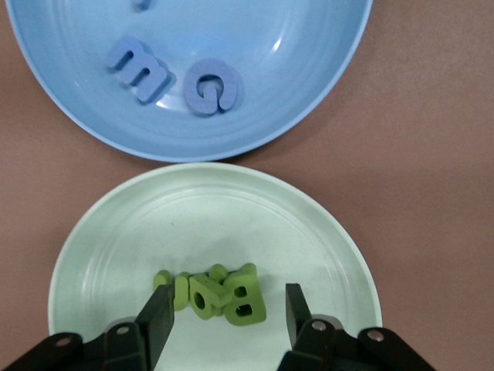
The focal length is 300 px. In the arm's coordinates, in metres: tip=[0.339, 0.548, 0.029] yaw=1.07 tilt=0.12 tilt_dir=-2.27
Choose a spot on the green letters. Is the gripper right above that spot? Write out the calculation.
Green letters: at (216, 293)
Spot straight below the gripper: (233, 284)
Gap right in the image ≈ -0.009 m
Gap up in the image ≈ -0.004 m
Image right, in the arm's axes = (cos(yaw), sin(yaw)) = (cos(1.07), sin(1.07)) = (0.480, 0.877)
Image up, in the arm's axes = (-sin(yaw), cos(yaw)) = (-0.877, 0.480)
Move = gap right × image right + gap up × image up = -0.009 × (0.480, 0.877) + (-0.004) × (-0.877, 0.480) = (-0.001, -0.010) m
New position = tip + move = (0.339, 0.548) + (-0.001, -0.010) = (0.338, 0.538) m
Length of the move = √((-0.001)² + (-0.010)²) = 0.010 m
Lined up (within 0.02 m)? 0.010 < 0.02, so yes
